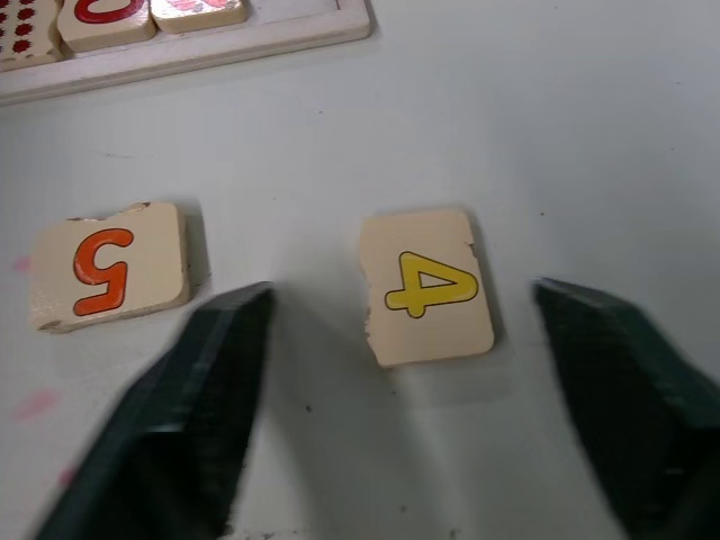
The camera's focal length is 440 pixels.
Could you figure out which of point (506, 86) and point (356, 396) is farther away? point (506, 86)
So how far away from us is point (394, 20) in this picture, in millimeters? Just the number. 134
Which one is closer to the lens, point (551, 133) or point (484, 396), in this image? point (484, 396)
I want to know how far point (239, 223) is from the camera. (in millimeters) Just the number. 110
